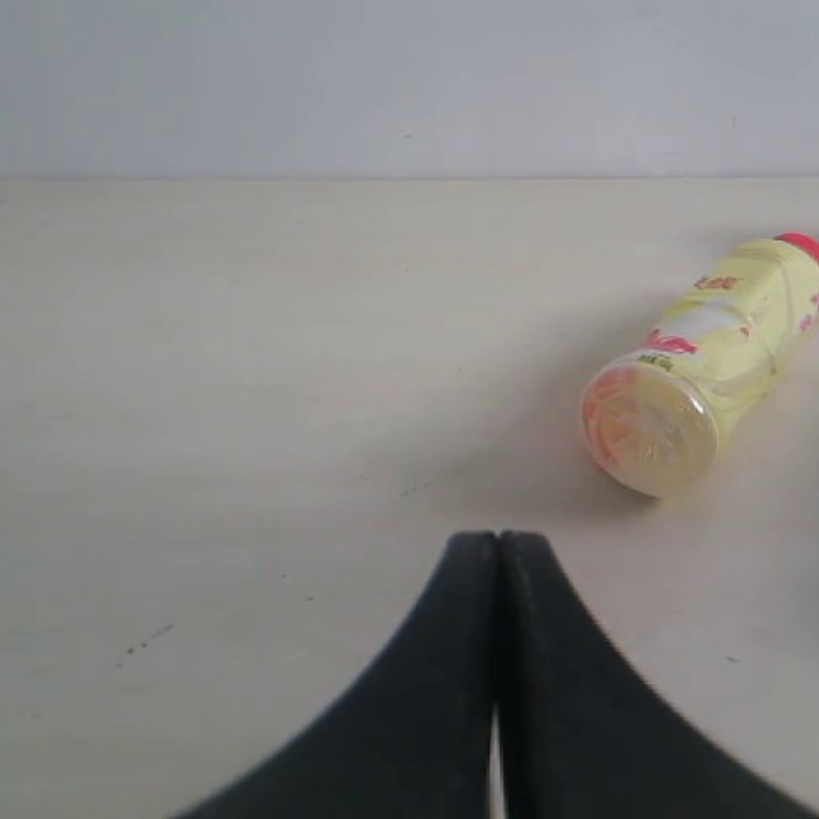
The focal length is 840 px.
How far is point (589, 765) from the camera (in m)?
0.065
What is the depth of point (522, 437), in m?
0.405
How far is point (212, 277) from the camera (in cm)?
52.7
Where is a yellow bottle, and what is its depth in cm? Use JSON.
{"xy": [664, 405], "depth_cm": 32.5}
